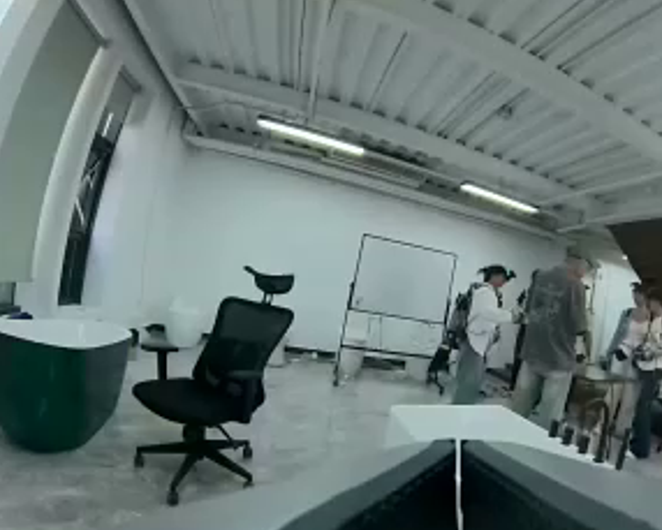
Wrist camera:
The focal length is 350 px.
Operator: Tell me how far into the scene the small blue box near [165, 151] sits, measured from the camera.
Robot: no small blue box in view
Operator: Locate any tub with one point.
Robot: [468, 424]
